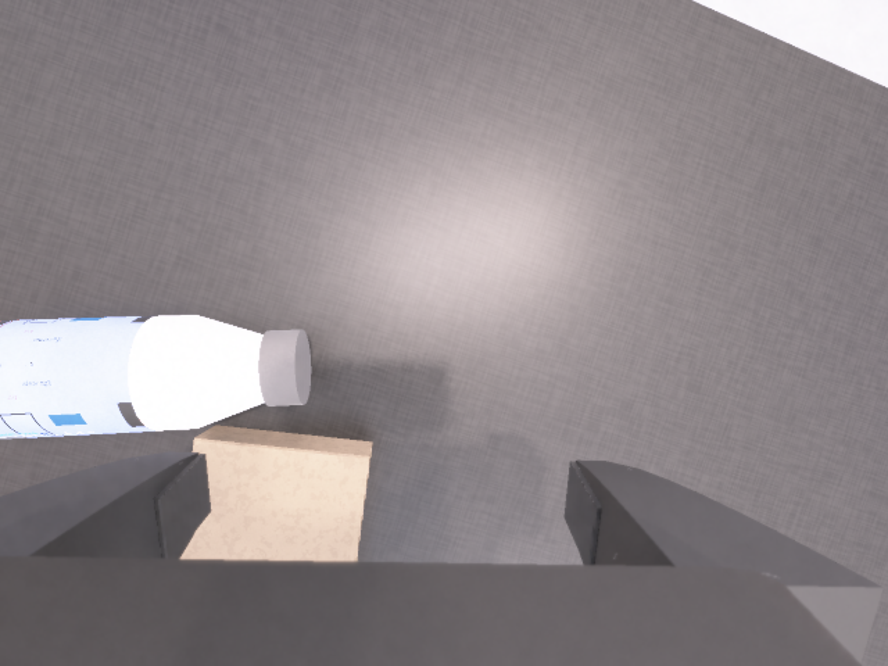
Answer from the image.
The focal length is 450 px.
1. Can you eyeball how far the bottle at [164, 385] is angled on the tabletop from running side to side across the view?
Roughly 2°.
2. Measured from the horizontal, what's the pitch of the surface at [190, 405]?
Roughly 36°.
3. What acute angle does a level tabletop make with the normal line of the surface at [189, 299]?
Roughly 90°.
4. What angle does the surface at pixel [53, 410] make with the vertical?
Roughly 66°.
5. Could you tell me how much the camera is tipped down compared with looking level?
Roughly 84°.
